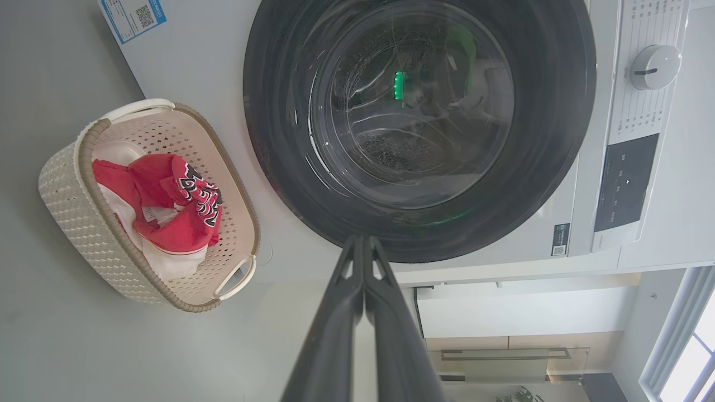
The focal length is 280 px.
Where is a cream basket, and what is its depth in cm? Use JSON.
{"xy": [72, 195], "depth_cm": 28.5}
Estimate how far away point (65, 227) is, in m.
0.312
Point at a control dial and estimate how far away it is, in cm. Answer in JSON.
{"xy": [653, 67], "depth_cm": 28.9}
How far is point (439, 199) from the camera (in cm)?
43.3
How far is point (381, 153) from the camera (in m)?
0.460
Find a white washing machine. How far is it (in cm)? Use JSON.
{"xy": [200, 84], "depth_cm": 42.4}
